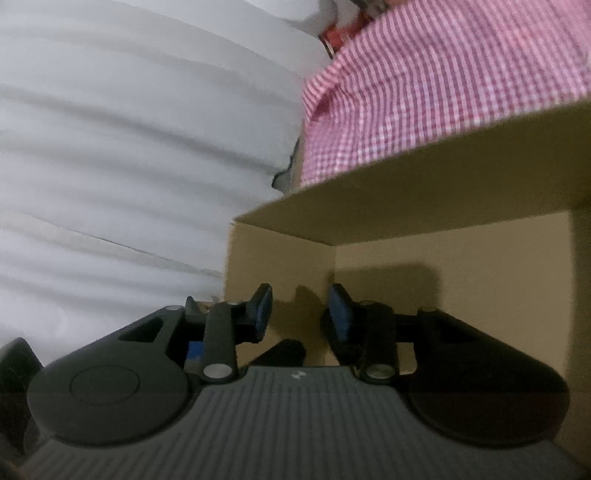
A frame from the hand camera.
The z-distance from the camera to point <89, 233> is 808 mm.
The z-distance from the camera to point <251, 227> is 237 mm.
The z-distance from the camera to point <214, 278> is 1103 mm.
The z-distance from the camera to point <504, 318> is 149 mm.
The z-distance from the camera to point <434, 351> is 63 mm.
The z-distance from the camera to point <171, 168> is 1021 mm.
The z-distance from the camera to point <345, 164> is 318 mm.
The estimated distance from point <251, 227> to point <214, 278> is 942 mm.
